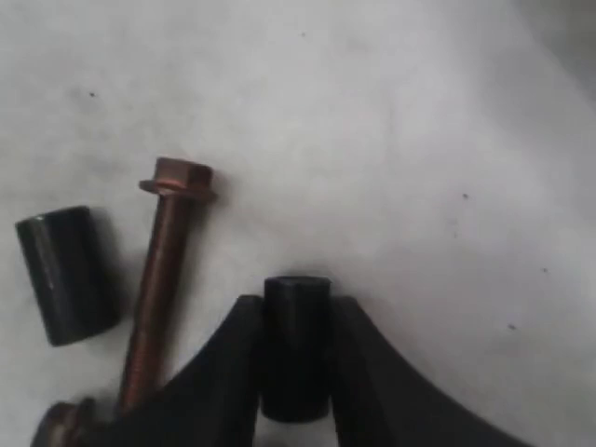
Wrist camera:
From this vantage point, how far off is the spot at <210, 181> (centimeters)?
Roughly 12.6 cm.
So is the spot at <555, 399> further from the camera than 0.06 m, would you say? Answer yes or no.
yes
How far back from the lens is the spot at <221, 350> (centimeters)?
Close to 8.8 cm.
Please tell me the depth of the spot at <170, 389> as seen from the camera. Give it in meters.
Close to 0.075 m.
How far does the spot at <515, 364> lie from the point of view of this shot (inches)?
That's 5.3 in.
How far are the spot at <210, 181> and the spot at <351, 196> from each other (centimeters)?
That's roughly 4.2 cm.
